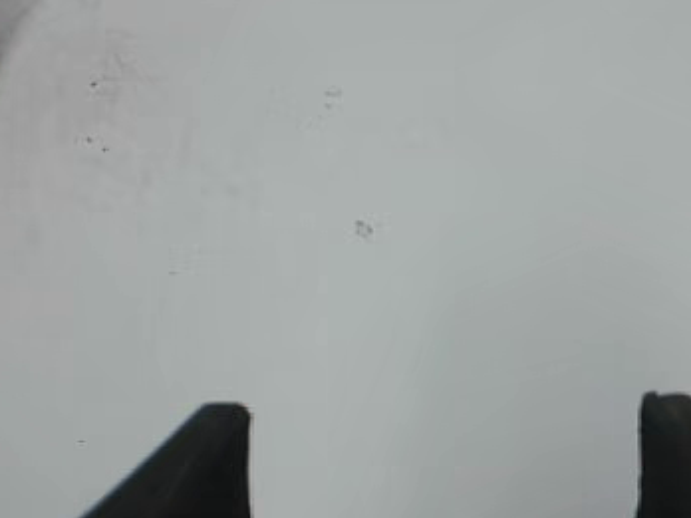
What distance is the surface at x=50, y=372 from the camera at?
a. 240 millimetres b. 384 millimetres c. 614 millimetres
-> b.
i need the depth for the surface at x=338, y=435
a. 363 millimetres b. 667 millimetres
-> a.
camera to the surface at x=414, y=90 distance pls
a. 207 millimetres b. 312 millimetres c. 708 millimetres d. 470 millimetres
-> d.
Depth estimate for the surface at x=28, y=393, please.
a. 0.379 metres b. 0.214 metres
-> a.
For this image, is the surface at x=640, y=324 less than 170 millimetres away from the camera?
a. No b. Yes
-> a.
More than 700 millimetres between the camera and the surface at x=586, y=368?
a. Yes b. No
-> b.
